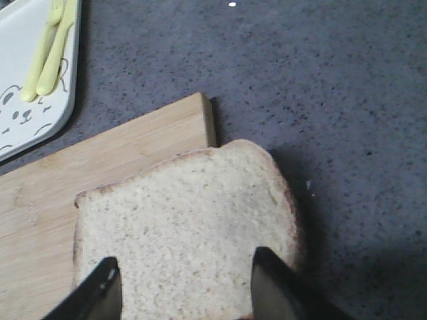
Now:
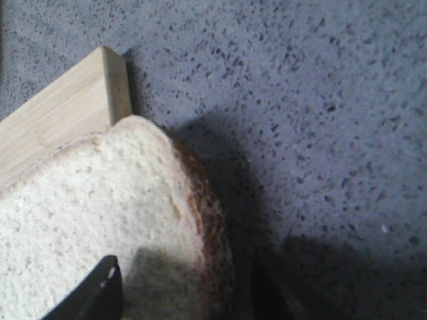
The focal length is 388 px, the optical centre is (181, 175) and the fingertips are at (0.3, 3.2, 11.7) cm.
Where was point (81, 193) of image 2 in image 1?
[196, 186]
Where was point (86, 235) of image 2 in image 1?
[200, 212]
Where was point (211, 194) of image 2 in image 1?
[295, 193]
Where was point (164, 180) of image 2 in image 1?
[265, 180]
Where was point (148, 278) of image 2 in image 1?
[252, 239]
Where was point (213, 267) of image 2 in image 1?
[300, 233]
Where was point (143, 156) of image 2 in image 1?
[249, 164]
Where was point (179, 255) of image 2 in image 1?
[277, 225]
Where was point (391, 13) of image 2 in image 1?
[409, 102]
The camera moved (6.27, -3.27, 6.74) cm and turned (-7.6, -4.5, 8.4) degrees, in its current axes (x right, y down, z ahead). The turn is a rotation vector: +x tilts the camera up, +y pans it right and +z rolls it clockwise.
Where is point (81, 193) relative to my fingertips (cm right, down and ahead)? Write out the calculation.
Match in image 1: (196, 186)
Lens distortion: small
With the camera's turn undone = (196, 186) rotated by (7.6, 4.5, -8.4) degrees = (224, 130)
Parallax in x = 224 − 81 = 143 px
Pixels from centre = 224 − 181 = 43 px
Depth = (focal length × move right − pixels from centre × move ahead) / parallax = (388 × 6.27 − 43 × 6.74) / 143 = (2432.76 − 289.82) / 143 = 2142.94 / 143 = 15.0 cm
Right of the camera = (x − centre x) × depth / focal length = (81 − 181) × 15.0 / 388 = -3.9 cm
Down from the camera = (y − centre y) × depth / focal length = (193 − 175) × 15.0 / 388 = 0.7 cm
Offset = (right, down, depth) − fingertips = (-3.9, 0.7, 15.0) − (0.3, 3.2, 11.7) = (-4.2, -2.5, 3.3) cm
Between the fingers? no
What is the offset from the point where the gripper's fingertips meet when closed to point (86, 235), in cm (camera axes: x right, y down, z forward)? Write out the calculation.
Match in image 1: (200, 212)
Lens distortion: small
With the camera's turn undone = (200, 212) rotated by (7.6, 4.5, -8.4) degrees = (232, 155)
Parallax in x = 232 − 86 = 146 px
Pixels from centre = 232 − 181 = 51 px
Depth = (focal length × move right − pixels from centre × move ahead) / parallax = (388 × 6.27 − 51 × 6.74) / 146 = (2432.76 − 343.74) / 146 = 2089.02 / 146 = 14.3 cm
Right of the camera = (x − centre x) × depth / focal length = (86 − 181) × 14.3 / 388 = -3.5 cm
Down from the camera = (y − centre y) × depth / focal length = (235 − 175) × 14.3 / 388 = 2.2 cm
Offset = (right, down, depth) − fingertips = (-3.5, 2.2, 14.3) − (0.3, 3.2, 11.7) = (-3.8, -1.0, 2.6) cm
Between the fingers? no
